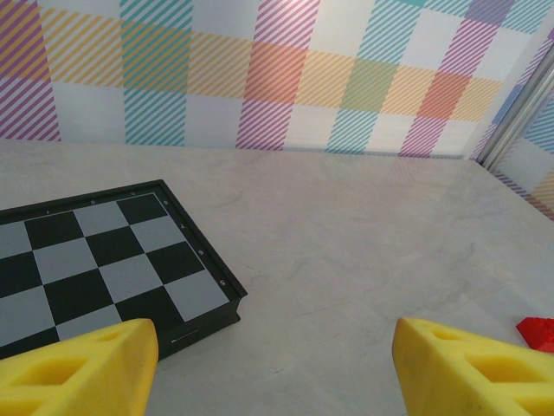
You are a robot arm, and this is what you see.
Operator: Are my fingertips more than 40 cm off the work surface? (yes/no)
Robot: no
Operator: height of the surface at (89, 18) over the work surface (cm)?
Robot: It's 16.0 cm up.
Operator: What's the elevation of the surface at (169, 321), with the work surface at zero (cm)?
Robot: Its height is 4.0 cm.
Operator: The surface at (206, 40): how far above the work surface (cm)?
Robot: It's 15.5 cm up.
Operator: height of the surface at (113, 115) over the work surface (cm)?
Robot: Its height is 3.5 cm.
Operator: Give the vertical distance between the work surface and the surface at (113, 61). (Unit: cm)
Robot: Its height is 11.2 cm.
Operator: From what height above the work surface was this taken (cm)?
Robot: It's 28.0 cm up.
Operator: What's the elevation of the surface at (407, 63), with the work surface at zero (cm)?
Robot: It's 16.8 cm up.
